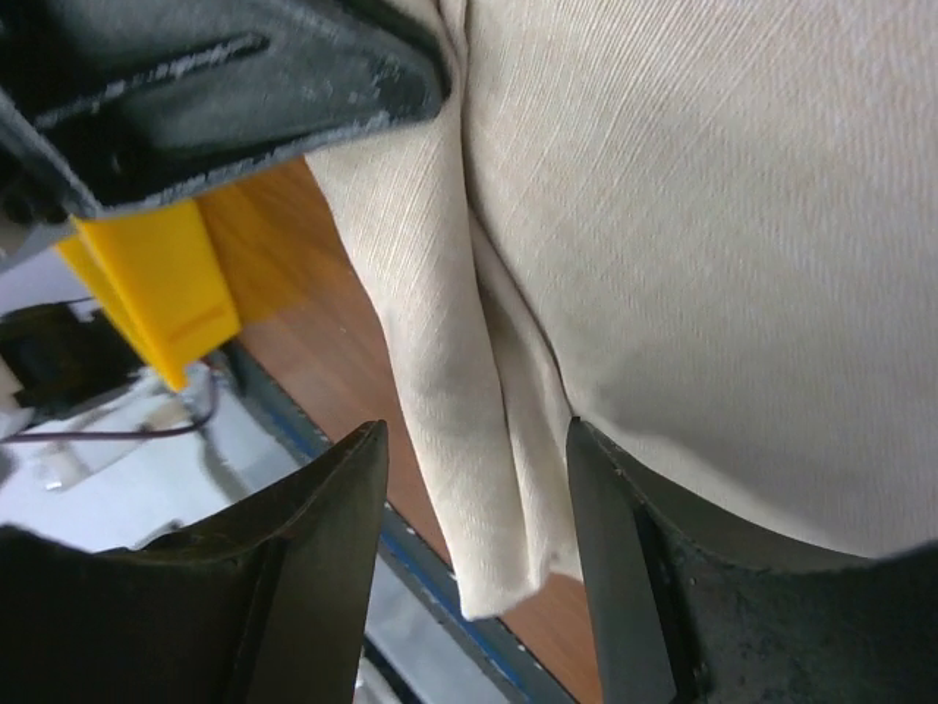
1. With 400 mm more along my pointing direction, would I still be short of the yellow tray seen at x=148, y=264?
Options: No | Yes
No
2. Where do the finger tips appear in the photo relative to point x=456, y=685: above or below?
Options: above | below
above
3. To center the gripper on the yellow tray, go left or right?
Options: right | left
left
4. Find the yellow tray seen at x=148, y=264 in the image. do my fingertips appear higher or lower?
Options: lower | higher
lower
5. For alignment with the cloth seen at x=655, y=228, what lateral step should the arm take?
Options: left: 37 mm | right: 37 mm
right: 37 mm
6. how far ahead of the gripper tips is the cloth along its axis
14 mm.
